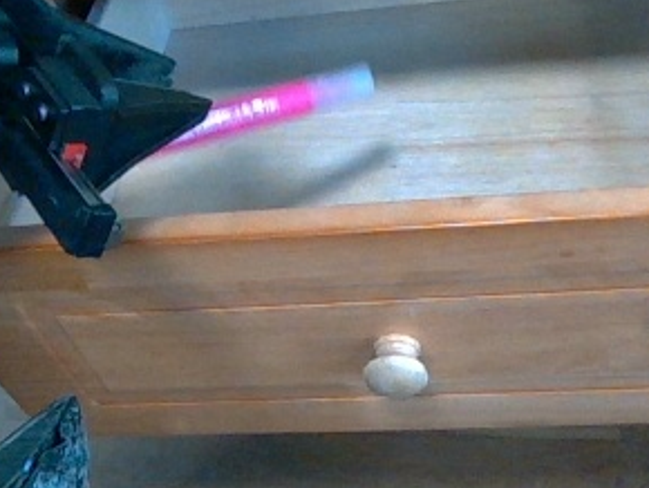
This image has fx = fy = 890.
**Estimate how far from the lens pixel x=171, y=323 is. Reply in plain English.**
Approximately 14 inches.

**distance from camera to pixel x=242, y=166? Reply in plain English.**
It's about 19 inches away.

**Depth to pixel x=484, y=471, please. Reply in plain English.**
26 inches or so.

**From where the camera stands, is pixel x=32, y=444 or pixel x=558, y=224 closer? Reply in plain English.**
Pixel x=32, y=444 is nearer.

**How do pixel x=462, y=484 and pixel x=142, y=236 compare, which is closer to the camera? Reply in plain English.**
Pixel x=142, y=236.

**Not the pixel distance, the real one: how far is pixel x=171, y=323 from pixel x=462, y=484? Reply in plain English.**
Around 15 inches.

**need distance pixel x=242, y=166 to pixel x=142, y=236
Reply in plain English.**
My estimate is 7 inches.

